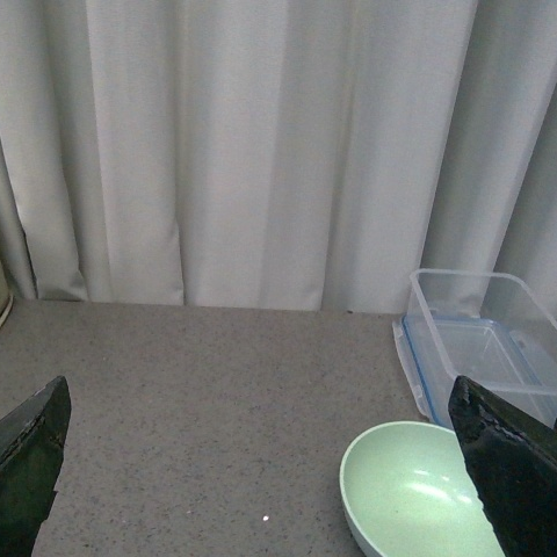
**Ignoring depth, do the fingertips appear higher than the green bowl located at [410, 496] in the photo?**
Yes.

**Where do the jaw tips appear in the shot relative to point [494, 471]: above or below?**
In the shot, the jaw tips are above point [494, 471].

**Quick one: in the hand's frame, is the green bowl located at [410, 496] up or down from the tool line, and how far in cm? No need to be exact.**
Estimate: 28 cm down.

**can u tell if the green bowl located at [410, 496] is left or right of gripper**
Easy: right.

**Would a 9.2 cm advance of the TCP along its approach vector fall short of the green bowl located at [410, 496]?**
yes

